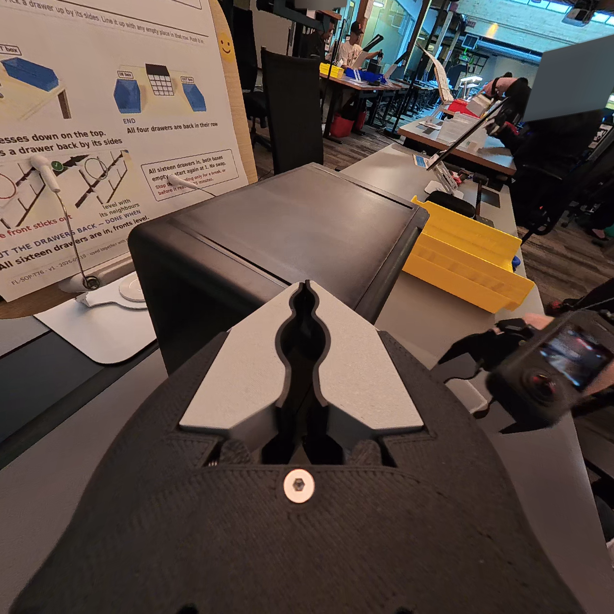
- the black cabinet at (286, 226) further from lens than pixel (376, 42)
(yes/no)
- No
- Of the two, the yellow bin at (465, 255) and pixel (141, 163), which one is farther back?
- The yellow bin at (465, 255)
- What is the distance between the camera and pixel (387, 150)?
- 157.6 centimetres
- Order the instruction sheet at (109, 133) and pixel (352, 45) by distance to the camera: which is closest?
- The instruction sheet at (109, 133)
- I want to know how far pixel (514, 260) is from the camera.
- 84.0 centimetres
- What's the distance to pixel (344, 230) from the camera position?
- 21.9 centimetres
